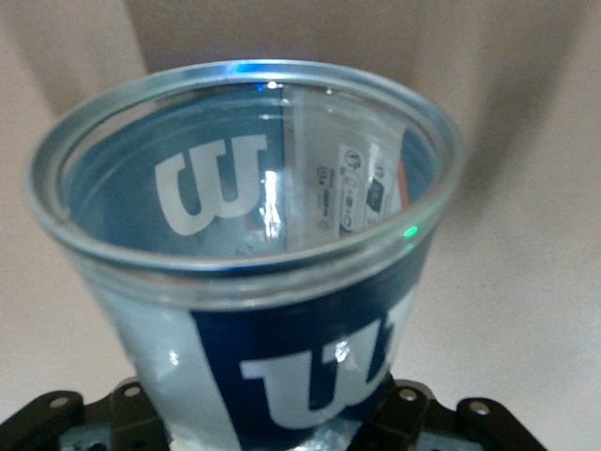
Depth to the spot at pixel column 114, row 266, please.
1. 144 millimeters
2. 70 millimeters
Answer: 2
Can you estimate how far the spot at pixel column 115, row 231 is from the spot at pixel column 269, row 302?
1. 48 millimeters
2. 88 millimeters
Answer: 2
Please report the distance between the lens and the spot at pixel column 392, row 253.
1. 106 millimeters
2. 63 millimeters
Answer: 1
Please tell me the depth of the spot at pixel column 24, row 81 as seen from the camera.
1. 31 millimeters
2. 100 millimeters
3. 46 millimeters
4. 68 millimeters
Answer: 2
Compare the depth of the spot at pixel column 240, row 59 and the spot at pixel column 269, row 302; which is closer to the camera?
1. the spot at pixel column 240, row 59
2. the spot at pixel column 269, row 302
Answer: 2
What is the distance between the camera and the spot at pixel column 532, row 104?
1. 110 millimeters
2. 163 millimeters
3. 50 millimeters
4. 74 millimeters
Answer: 1
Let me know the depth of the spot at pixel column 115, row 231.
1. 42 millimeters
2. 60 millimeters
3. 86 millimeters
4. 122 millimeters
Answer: 4
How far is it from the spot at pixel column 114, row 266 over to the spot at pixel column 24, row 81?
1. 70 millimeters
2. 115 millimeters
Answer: 1
